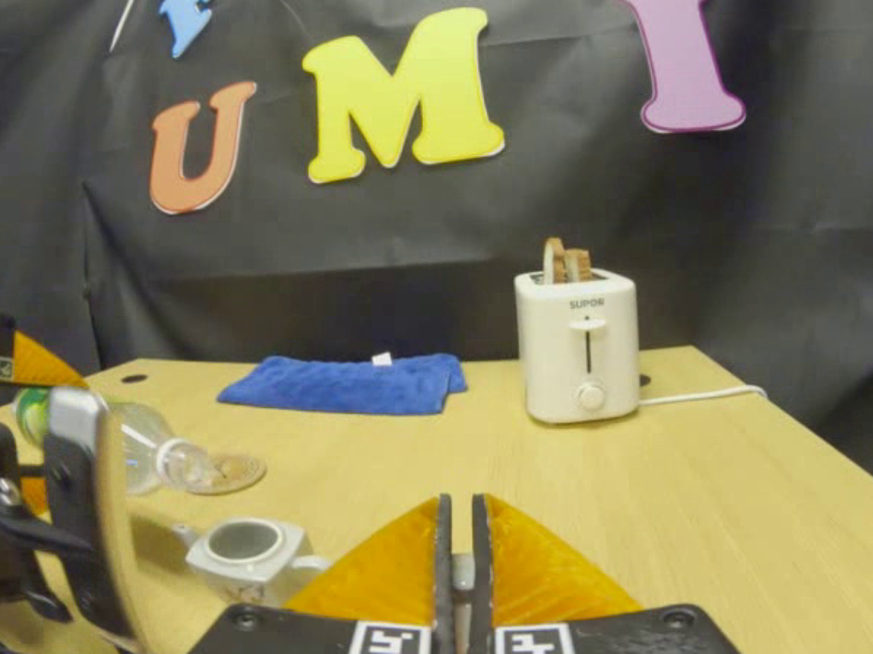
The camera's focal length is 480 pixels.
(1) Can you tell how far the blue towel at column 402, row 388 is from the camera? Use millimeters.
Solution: About 659 millimeters.
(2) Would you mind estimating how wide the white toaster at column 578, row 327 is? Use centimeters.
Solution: I'd estimate 12.5 centimeters.
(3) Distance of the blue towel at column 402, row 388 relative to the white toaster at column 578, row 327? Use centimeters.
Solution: Somewhere around 28.9 centimeters.
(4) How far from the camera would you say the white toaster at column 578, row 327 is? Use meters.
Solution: Around 0.468 meters.
